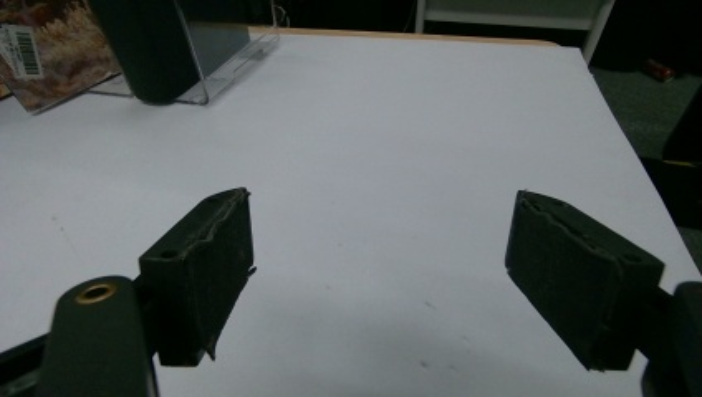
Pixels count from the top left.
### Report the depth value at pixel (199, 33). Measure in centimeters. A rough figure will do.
around 29 centimeters

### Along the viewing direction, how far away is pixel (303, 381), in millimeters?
around 139 millimeters

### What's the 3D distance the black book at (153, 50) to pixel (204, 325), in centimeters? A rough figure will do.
around 28 centimeters

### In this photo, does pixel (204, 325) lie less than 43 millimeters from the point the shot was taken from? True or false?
false

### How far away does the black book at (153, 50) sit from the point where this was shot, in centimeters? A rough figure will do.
around 28 centimeters

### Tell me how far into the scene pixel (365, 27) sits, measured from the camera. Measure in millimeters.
around 1653 millimeters

